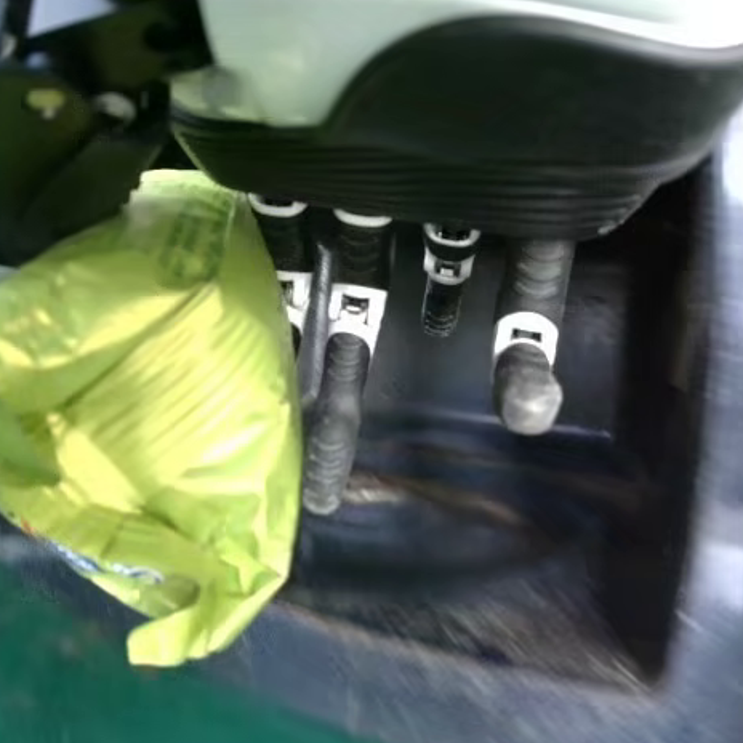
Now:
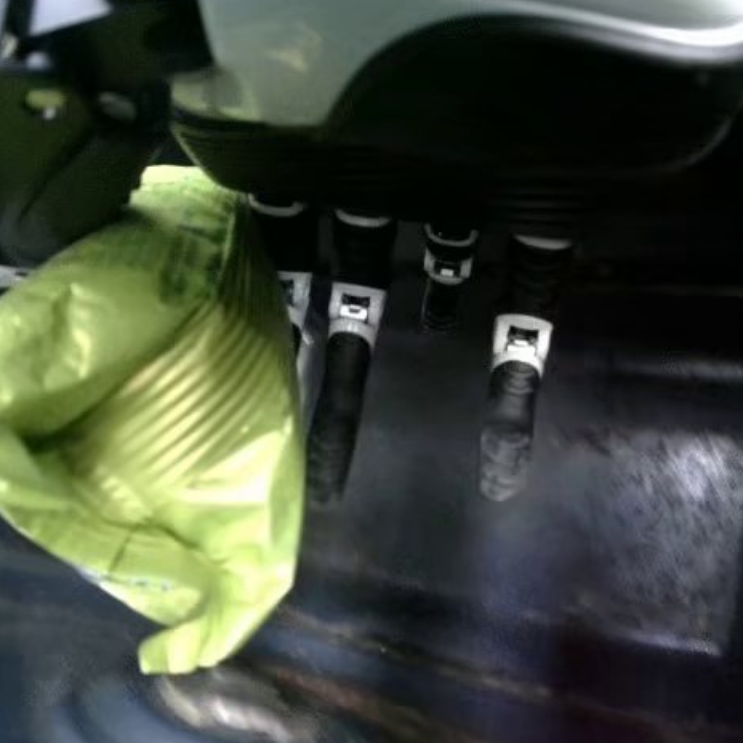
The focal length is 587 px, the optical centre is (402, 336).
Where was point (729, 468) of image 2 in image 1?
[605, 326]
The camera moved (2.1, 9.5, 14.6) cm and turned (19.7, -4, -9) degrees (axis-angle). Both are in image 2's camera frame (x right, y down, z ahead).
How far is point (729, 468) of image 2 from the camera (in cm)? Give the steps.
Same point in image 1: (605, 326)
Lens distortion: too large to triangulate
Depth ≈ 22.3 cm
